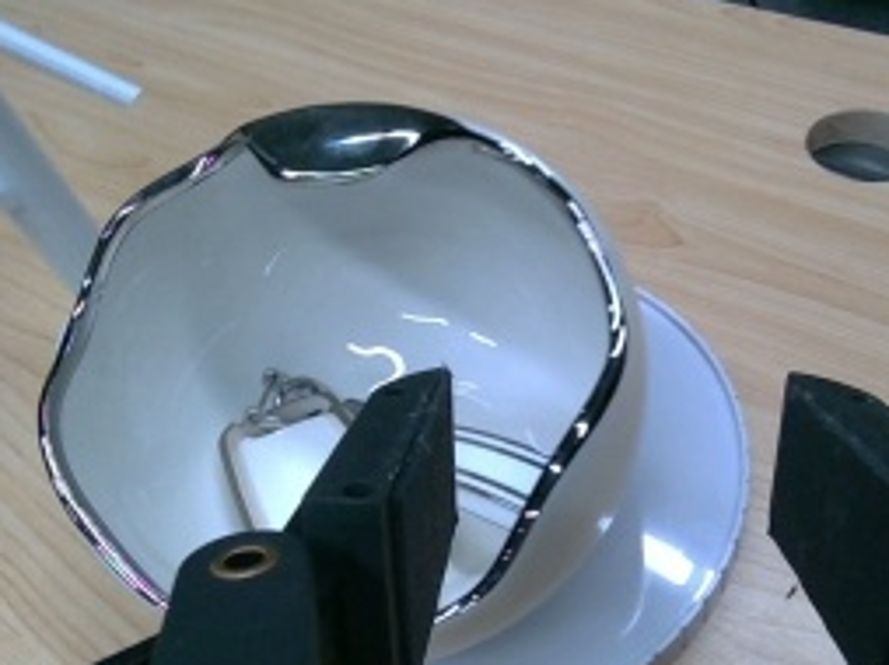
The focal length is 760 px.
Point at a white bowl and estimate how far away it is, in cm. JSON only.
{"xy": [369, 246], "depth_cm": 21.5}
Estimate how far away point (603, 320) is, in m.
0.161
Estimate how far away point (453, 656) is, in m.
0.203
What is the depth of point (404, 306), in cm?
22.3
